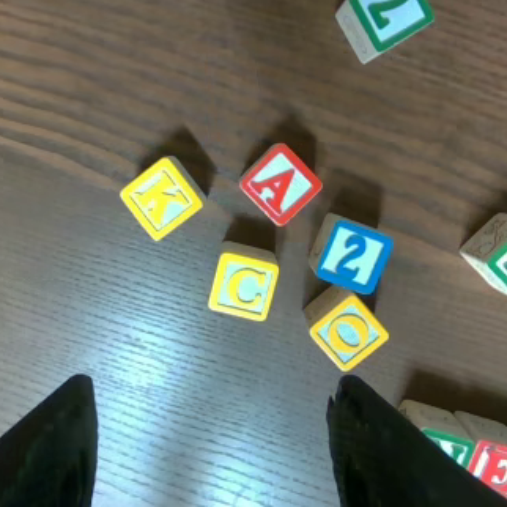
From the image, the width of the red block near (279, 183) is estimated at 31 millimeters.
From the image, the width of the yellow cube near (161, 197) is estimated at 33 millimeters.
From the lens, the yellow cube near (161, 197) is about 246 millimeters away.
